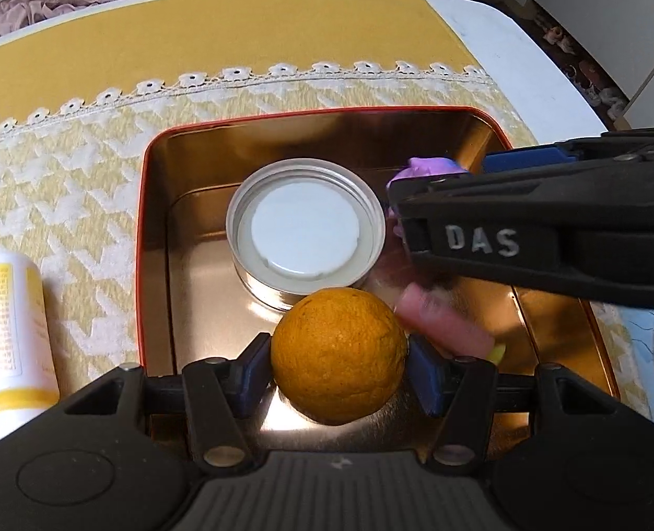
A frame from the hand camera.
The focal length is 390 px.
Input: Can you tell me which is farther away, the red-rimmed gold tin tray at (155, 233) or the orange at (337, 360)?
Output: The red-rimmed gold tin tray is farther.
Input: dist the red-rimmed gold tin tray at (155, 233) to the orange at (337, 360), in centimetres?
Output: Just about 10.3 centimetres.
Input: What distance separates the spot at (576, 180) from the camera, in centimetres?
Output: Estimated at 7.0 centimetres.
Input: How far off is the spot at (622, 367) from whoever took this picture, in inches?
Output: Close to 7.9 inches.
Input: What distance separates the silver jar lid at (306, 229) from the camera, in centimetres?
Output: 18.7 centimetres, roughly.
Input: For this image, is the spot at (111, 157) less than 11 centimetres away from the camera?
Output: no
